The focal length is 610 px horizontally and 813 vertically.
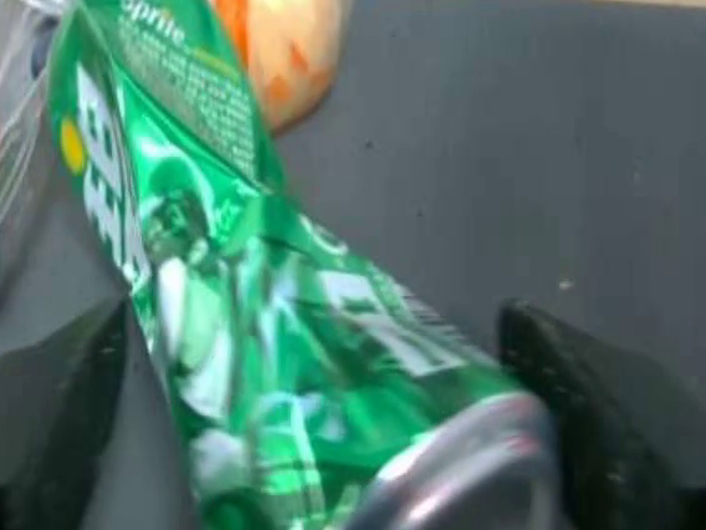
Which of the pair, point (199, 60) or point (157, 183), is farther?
point (199, 60)

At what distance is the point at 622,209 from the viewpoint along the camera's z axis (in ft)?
0.63

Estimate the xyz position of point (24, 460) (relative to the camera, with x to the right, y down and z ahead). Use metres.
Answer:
(-0.050, 0.022, 0.085)

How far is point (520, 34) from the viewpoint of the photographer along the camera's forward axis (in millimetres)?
257

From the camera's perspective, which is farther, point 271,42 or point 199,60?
point 271,42

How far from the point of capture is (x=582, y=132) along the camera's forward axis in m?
0.22

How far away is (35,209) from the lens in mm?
189

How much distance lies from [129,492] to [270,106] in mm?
109

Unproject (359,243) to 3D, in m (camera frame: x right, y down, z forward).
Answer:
(0.001, -0.005, 0.183)

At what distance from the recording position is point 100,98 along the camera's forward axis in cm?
14.5

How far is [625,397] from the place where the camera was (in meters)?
0.11

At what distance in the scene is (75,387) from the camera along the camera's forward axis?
10.2 cm

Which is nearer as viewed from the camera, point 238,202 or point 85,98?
point 238,202

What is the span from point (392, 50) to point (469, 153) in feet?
0.20

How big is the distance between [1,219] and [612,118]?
0.20m

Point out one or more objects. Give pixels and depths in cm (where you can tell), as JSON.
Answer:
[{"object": "crushed green can", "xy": [261, 355]}, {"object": "dark grey mat", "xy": [633, 132], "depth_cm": 21.7}]

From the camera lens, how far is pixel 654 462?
0.10m
